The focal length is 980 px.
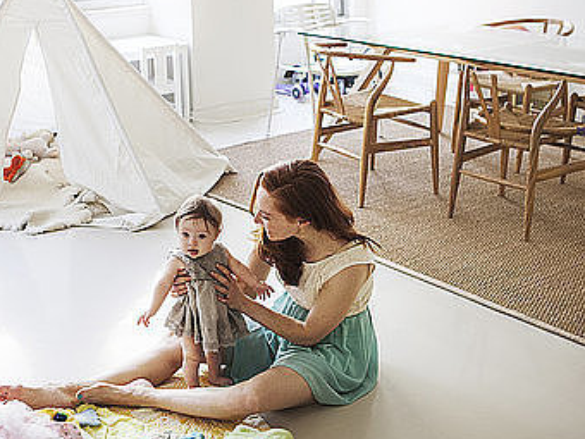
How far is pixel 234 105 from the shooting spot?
19.5 feet

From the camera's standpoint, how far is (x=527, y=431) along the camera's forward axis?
262 centimetres

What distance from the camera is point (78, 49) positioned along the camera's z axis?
169 inches

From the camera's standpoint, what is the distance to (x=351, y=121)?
4.45m

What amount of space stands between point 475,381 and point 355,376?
1.28 ft

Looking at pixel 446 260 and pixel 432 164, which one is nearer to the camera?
pixel 446 260

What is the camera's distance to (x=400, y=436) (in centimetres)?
259

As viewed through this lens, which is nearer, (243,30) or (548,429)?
(548,429)

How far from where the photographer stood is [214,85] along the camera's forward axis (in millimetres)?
5844

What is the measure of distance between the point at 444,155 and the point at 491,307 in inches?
73.4

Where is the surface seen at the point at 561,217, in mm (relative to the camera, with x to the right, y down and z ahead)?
(1141, -8, 4180)

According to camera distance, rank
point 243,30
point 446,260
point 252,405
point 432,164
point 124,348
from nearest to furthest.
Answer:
1. point 252,405
2. point 124,348
3. point 446,260
4. point 432,164
5. point 243,30

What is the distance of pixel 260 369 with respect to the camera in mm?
2767

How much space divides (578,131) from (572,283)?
0.74m

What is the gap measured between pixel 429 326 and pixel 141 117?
73.6 inches

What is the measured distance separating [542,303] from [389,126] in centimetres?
236

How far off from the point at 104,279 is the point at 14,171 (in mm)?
1268

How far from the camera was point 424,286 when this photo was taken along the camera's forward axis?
3.54m

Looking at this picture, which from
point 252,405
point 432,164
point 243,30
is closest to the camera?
point 252,405

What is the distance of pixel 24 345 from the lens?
3.08 metres

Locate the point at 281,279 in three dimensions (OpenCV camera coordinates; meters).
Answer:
(-0.03, 0.17, 2.74)

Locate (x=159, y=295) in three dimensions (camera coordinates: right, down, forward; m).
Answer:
(-0.36, 0.21, 2.67)

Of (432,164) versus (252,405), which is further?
(432,164)
